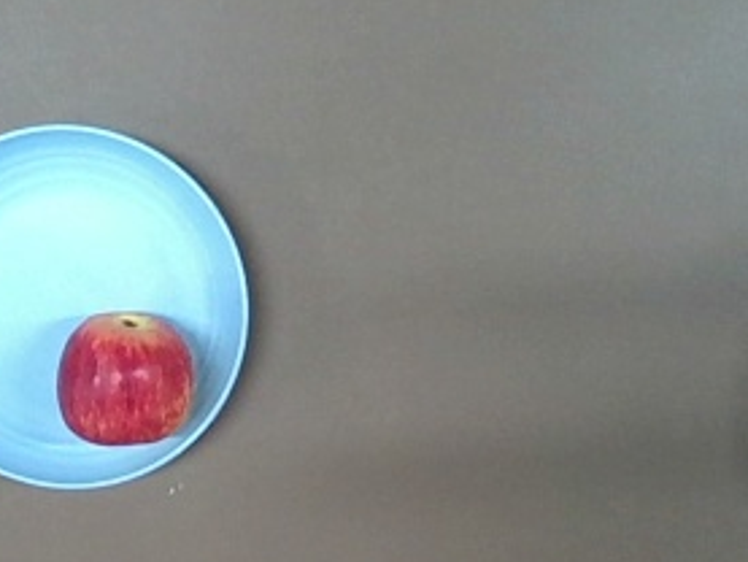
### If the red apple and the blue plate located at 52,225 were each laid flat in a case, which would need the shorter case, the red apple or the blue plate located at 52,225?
The red apple

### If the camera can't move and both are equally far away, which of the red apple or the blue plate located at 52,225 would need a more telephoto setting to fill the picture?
The red apple

